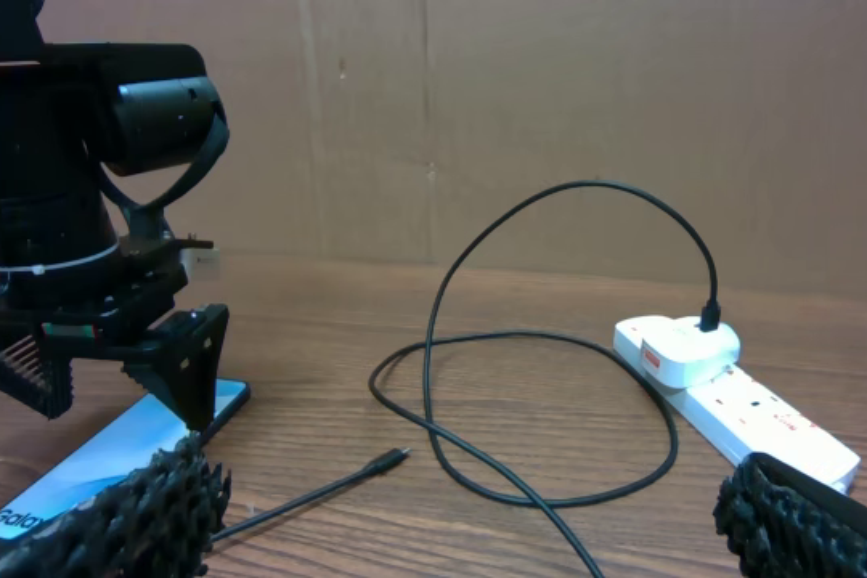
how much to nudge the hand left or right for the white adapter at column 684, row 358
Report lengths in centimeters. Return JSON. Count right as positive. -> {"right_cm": 14.0}
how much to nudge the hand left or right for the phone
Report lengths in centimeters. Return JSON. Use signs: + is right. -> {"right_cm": -24.1}
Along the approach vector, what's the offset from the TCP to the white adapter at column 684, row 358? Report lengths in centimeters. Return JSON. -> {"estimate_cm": 24.4}
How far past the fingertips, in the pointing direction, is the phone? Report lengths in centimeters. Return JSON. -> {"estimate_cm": 21.5}
